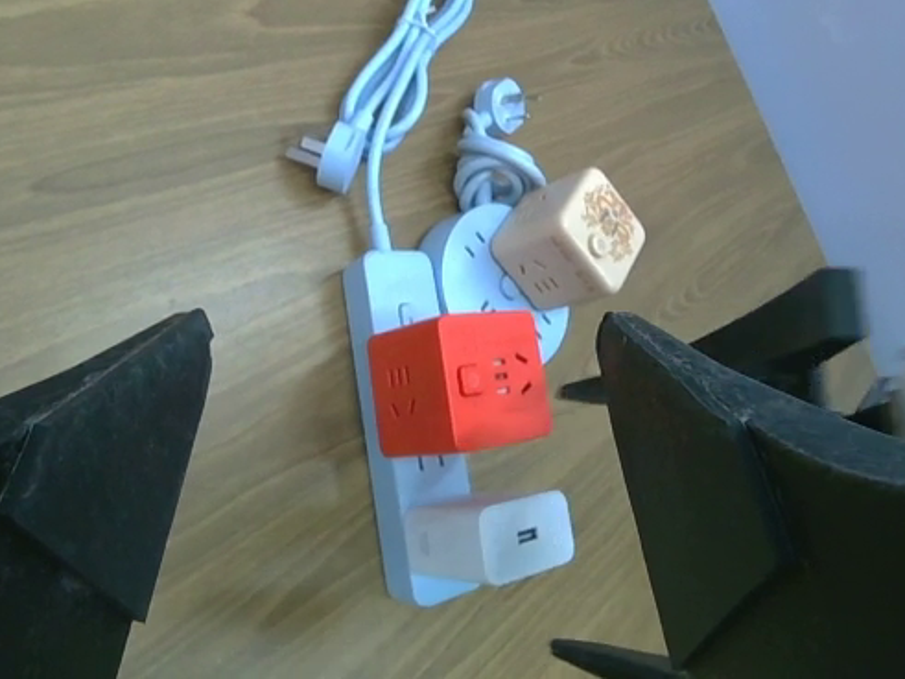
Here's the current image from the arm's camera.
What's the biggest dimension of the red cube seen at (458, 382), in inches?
3.2 inches or so.
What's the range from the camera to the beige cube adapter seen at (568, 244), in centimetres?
Approximately 37.6 centimetres.
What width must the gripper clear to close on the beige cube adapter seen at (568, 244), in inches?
3.0 inches wide.
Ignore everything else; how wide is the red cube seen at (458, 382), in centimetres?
Close to 5.7 centimetres.
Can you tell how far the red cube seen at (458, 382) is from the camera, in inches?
About 12.0 inches from the camera.
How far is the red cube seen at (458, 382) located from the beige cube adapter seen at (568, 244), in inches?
Around 4.3 inches, point to point.
